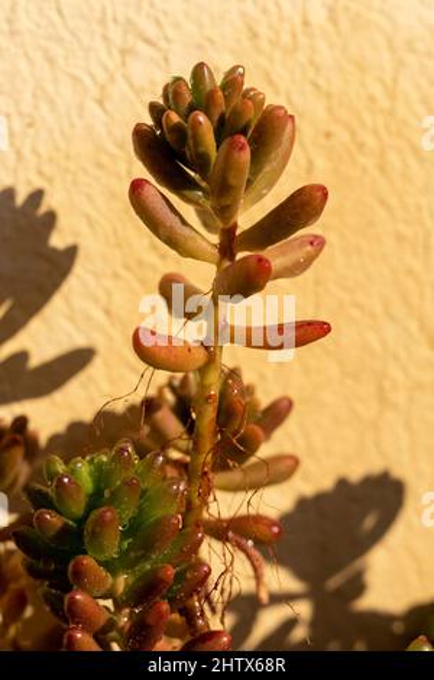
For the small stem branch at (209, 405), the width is 0.004 meters.
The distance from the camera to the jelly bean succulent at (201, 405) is 0.331 meters.
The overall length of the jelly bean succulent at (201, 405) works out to 0.113 meters.
